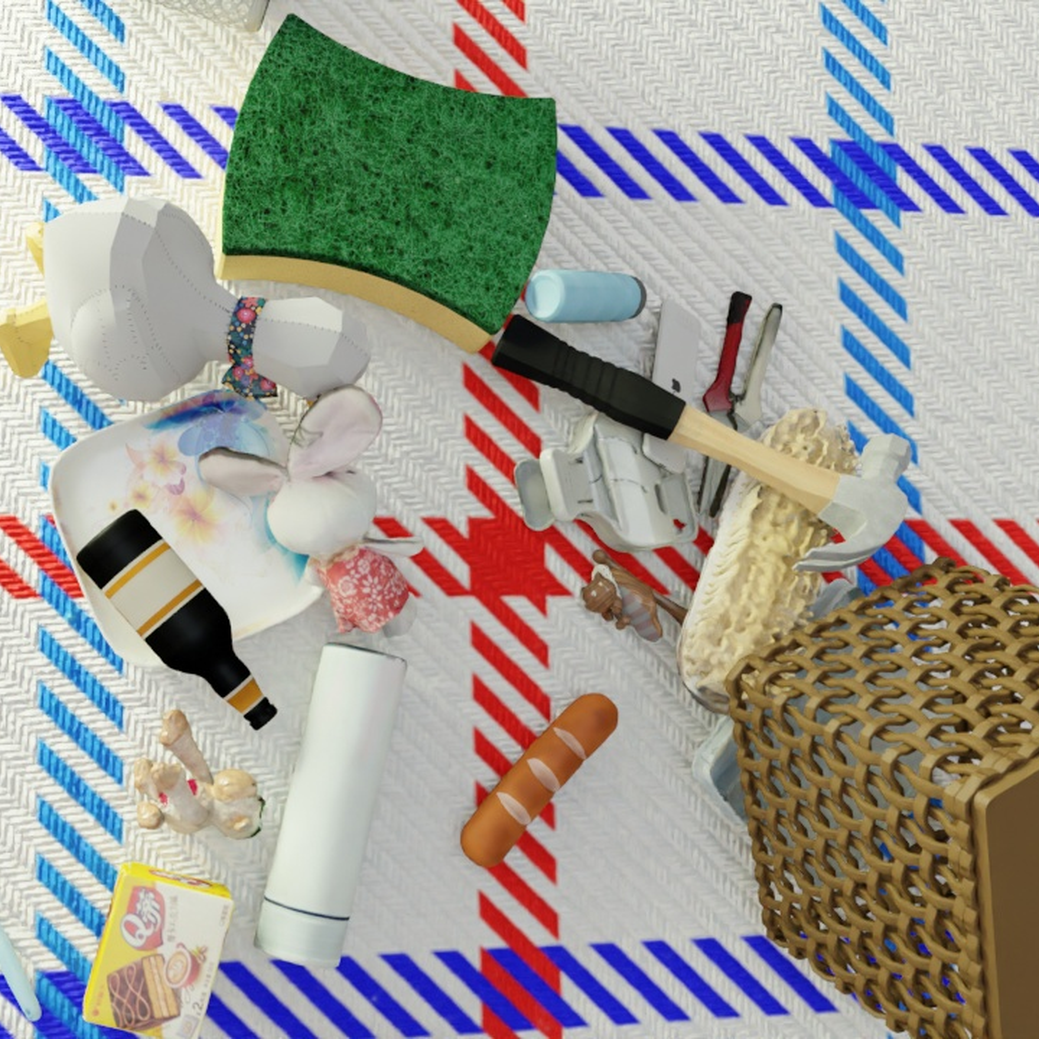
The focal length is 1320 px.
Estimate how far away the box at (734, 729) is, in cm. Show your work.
Edges: (922, 571), (733, 810)
True size parallel to the image plane: about 24.5 cm
Apparent size = sqrt((922 - 733)^2 + (810 - 571)^2) = 305 px
Distance = focal length * true size / apparent size = 1320 * 24.5 / 305 = 106.0 cm
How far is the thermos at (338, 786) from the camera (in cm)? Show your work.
Edges: (369, 648), (295, 964)
True size parallel to the image plane: about 23.9 cm
Apparent size = sqrt((369 - 295)^2 + (964 - 648)^2) = 325 px
Distance = focal length * true size / apparent size = 1320 * 23.9 / 325 = 97.1 cm
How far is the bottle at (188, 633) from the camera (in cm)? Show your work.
Edges: (102, 528), (267, 724)
True size parallel to the image plane: about 18.6 cm
Apparent size = sqrt((267 - 102)^2 + (724 - 528)^2) = 256 px
Distance = focal length * true size / apparent size = 1320 * 18.6 / 256 = 95.9 cm
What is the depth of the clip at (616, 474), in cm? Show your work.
Edges: (515, 483), (688, 483)
True size parallel to the image plane: about 13.7 cm
Apparent size = 688 - 515 = 173 px
Distance = focal length * true size / apparent size = 1320 * 13.7 / 173 = 104.5 cm
